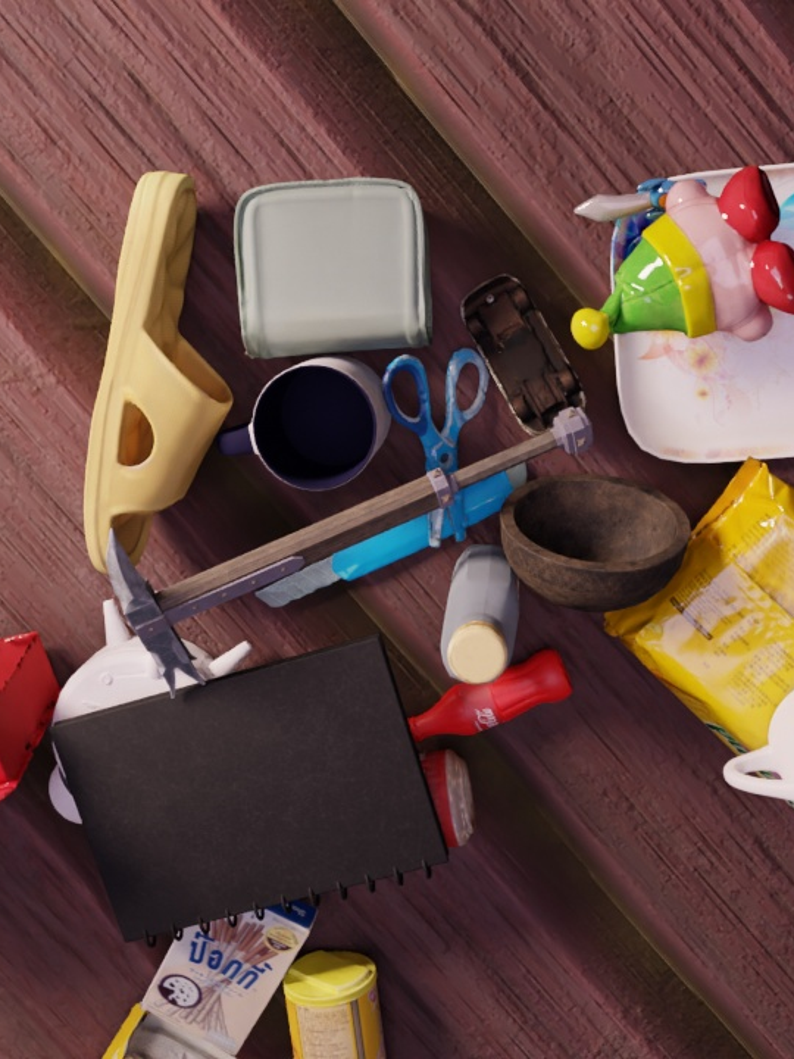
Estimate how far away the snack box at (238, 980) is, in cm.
97.4
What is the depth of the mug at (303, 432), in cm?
88.0
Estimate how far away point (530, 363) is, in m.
0.870
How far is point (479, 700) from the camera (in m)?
0.918
